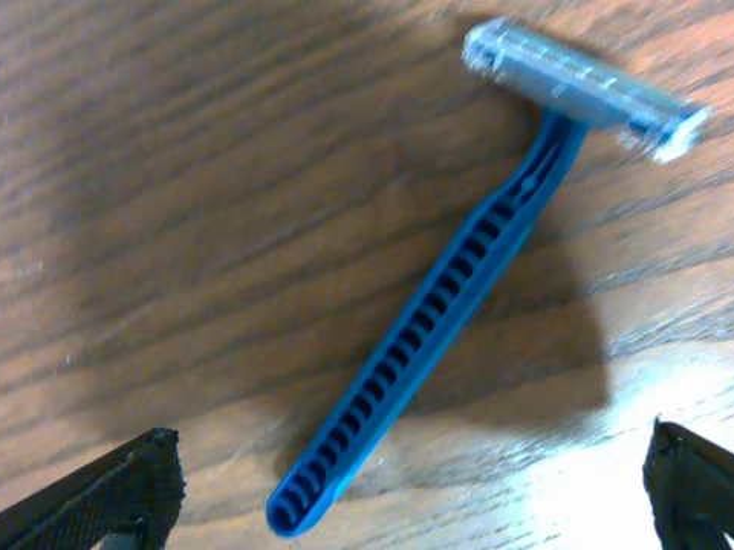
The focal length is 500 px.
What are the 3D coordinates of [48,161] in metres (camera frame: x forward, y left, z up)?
(0.117, 0.072, 0.026)

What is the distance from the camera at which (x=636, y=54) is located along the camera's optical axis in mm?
96

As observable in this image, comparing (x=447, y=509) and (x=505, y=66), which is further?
(x=447, y=509)

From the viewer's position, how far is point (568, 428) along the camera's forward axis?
0.109 metres

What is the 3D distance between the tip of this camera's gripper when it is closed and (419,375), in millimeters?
17

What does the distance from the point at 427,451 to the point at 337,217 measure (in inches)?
2.27

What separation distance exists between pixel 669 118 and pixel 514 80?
0.094 feet

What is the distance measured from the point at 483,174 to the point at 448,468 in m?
0.067

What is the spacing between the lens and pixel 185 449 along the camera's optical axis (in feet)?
0.404

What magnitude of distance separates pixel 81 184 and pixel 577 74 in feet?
0.352

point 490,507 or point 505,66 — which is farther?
point 490,507

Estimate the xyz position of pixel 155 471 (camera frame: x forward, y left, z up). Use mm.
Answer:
(88, 36, -34)

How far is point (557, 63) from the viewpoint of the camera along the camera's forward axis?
0.087 m

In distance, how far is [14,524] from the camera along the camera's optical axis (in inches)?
2.64

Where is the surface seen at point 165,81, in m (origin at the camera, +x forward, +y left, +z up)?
(0.111, 0.043, 0.042)

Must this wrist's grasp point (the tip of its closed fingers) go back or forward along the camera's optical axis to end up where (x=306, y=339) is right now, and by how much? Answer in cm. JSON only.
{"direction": "forward", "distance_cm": 2.0}

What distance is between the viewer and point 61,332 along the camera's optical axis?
0.123 meters

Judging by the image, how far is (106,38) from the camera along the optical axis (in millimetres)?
111

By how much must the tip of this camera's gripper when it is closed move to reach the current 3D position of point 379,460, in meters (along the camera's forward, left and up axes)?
(0.021, 0.003, -0.010)

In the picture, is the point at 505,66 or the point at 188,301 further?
the point at 188,301

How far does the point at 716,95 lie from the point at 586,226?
36mm

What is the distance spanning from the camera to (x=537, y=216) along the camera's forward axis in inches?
3.86

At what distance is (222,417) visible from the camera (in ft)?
0.395

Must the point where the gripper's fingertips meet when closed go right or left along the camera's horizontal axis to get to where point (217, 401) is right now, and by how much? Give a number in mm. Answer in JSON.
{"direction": "left", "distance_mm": 41}
